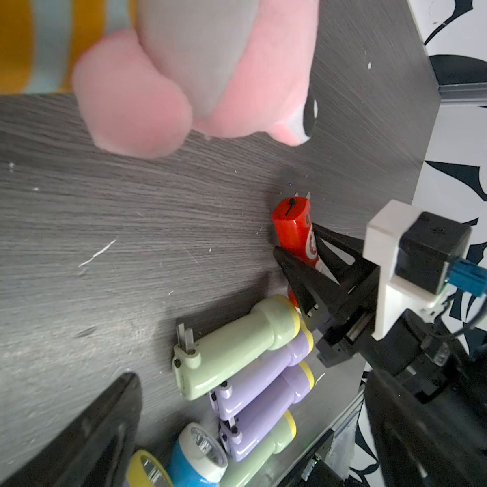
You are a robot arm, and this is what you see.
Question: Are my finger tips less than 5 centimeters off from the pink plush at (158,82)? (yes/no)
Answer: no

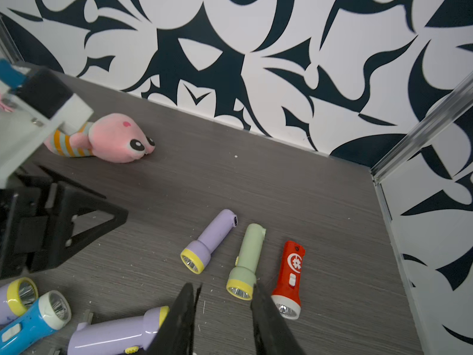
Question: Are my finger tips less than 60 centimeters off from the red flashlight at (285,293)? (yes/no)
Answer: yes

